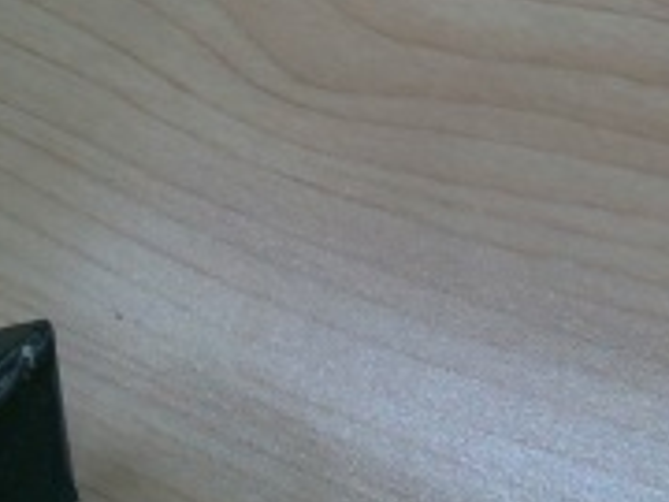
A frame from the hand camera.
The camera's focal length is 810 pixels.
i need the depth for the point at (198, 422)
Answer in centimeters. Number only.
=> 10.3
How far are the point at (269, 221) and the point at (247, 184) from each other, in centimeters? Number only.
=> 0.8
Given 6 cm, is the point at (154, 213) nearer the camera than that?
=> No
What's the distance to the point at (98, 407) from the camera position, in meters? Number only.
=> 0.106
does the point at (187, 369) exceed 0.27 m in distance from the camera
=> No
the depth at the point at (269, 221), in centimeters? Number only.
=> 11.7
